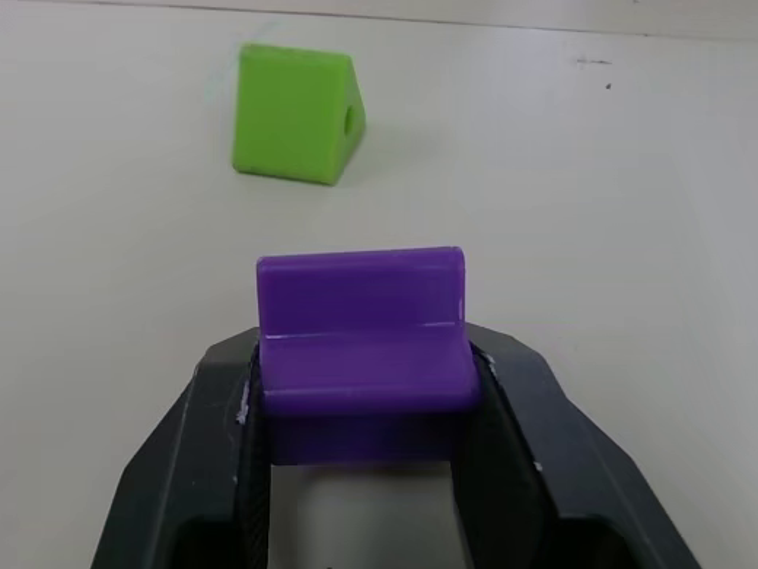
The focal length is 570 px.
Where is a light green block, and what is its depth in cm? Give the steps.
Position in the image: (293, 132)
Opposite edges: (292, 180), (306, 50)
Apparent span = sqrt((306 - 292)**2 + (180 - 50)**2) = 131 px
Actual span ~ 3.1 cm
Depth = focal length * actual span / apparent span = 570 * 3.1 / 131 = 13.5 cm
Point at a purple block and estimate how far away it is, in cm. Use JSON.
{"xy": [363, 342], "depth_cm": 8.1}
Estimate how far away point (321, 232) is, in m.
0.137
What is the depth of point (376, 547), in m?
0.086
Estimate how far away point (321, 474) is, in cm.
9.3
